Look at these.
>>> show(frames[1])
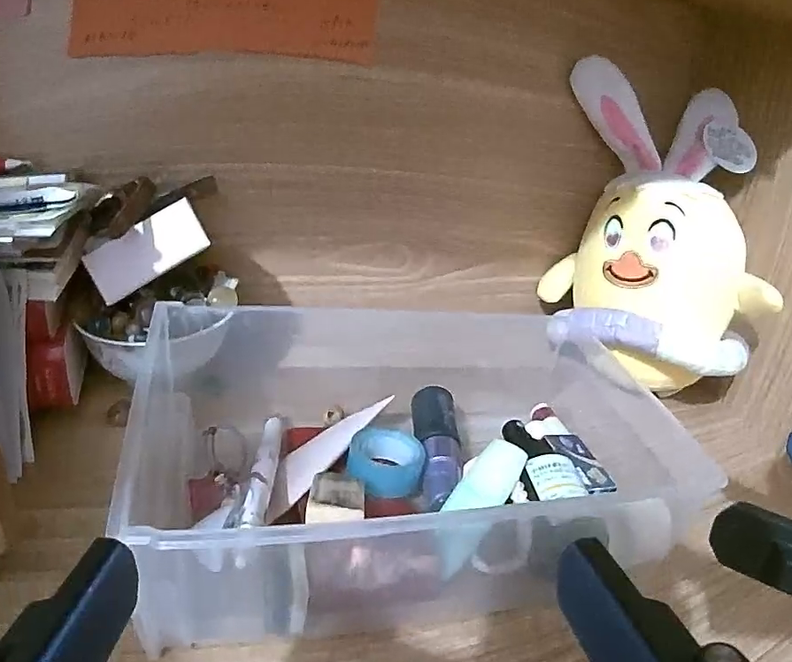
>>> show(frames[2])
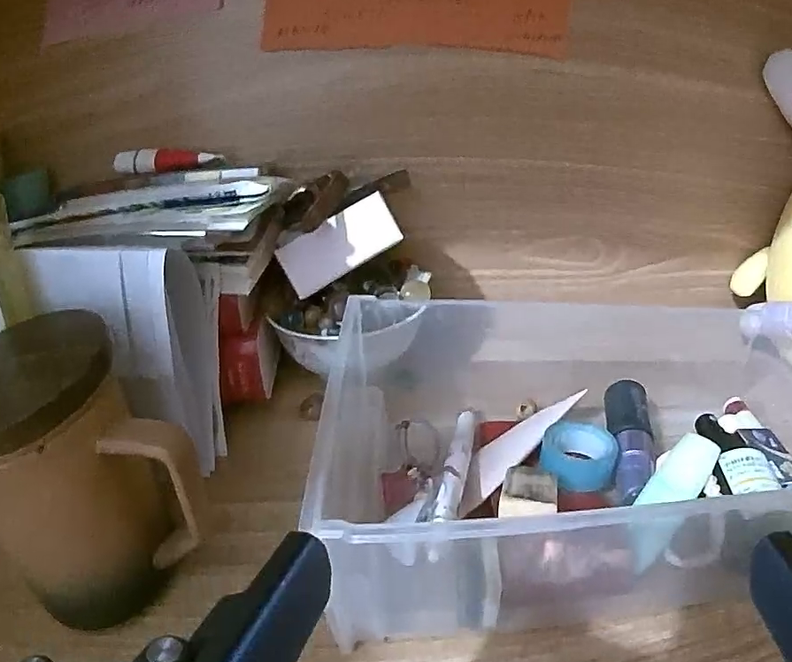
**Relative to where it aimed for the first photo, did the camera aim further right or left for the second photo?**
Left.

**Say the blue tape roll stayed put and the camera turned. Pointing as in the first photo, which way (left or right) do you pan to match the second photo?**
Left.

